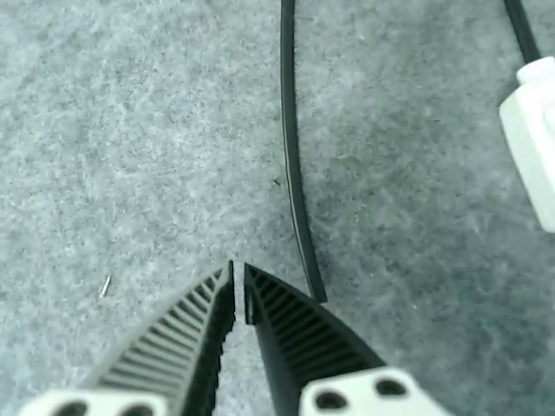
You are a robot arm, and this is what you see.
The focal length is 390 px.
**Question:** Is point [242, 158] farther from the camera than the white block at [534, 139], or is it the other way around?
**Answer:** point [242, 158]

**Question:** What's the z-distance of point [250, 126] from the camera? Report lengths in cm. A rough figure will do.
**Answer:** 16

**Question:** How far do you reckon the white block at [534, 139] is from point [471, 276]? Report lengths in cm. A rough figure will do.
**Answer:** 5

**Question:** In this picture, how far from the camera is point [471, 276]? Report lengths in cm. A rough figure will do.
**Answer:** 14

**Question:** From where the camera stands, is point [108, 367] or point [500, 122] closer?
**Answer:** point [108, 367]

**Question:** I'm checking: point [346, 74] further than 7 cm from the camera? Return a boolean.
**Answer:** true

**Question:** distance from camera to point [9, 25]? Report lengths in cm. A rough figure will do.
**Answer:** 19

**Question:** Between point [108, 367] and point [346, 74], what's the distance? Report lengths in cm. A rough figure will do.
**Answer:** 13

